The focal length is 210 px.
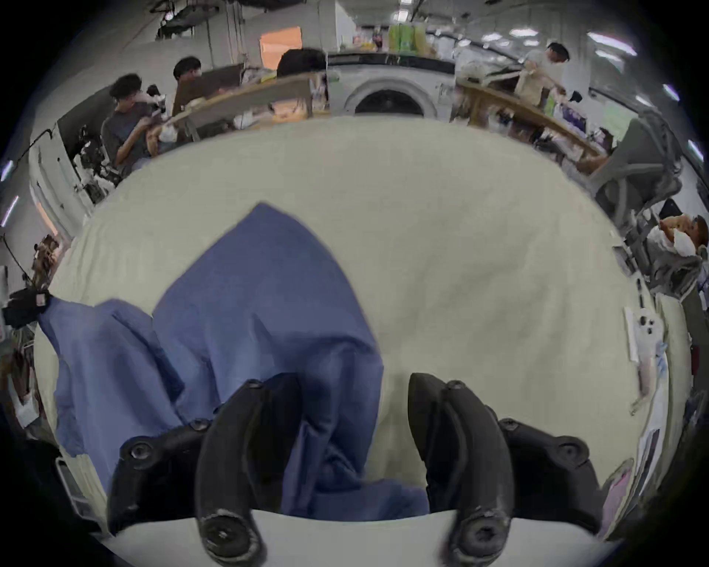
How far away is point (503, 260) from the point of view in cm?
16.8

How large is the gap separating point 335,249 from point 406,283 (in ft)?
0.22

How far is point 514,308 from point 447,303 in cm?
6.4

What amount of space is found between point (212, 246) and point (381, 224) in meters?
0.17

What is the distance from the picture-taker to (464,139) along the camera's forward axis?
0.41 metres

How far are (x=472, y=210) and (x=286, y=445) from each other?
0.889ft

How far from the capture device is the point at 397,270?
0.539 feet

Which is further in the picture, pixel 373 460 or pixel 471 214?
pixel 471 214

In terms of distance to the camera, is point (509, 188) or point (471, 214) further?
point (509, 188)

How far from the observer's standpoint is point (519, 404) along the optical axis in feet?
0.33

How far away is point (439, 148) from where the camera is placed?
0.34m

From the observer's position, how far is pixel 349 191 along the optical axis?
0.23 meters

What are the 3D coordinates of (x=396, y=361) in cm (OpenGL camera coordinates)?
(2.7, -4.9, -12.4)

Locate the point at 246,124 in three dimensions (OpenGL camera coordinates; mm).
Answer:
(-830, 1228, -1167)

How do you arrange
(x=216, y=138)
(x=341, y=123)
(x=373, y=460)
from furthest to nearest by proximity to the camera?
(x=216, y=138), (x=341, y=123), (x=373, y=460)

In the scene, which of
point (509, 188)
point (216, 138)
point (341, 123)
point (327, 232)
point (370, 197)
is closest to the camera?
point (327, 232)

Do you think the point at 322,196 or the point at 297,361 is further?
the point at 322,196

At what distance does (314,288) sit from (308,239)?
52mm

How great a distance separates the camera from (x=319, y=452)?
0.273 ft

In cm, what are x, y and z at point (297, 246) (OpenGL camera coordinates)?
(-4.7, 3.0, -16.5)

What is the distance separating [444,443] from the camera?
0.06 metres

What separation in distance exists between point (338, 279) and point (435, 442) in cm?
11.7

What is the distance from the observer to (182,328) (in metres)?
0.12
